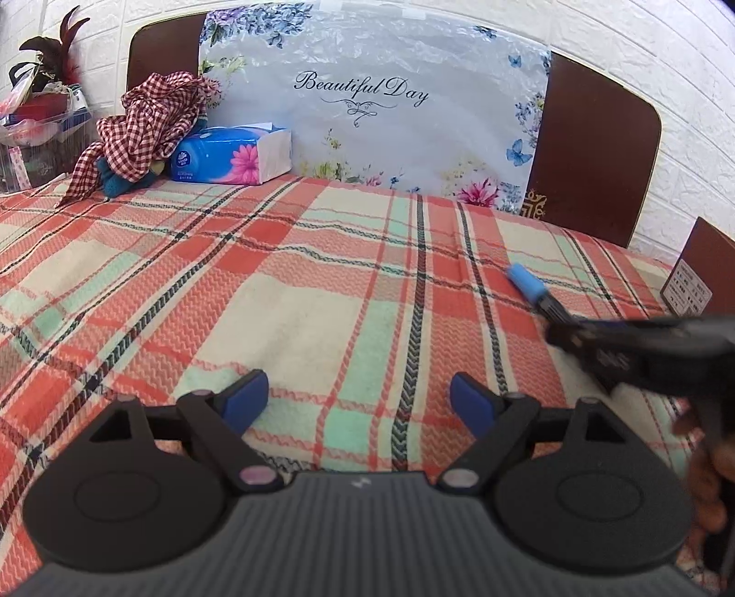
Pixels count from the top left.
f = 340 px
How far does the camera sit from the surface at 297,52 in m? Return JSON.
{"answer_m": 0.36}

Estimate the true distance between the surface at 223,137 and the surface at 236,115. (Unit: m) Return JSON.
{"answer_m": 0.09}

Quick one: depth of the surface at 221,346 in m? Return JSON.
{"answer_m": 0.16}

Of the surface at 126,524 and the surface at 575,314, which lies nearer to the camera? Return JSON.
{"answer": "surface at 126,524"}

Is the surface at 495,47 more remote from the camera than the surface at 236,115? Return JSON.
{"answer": false}

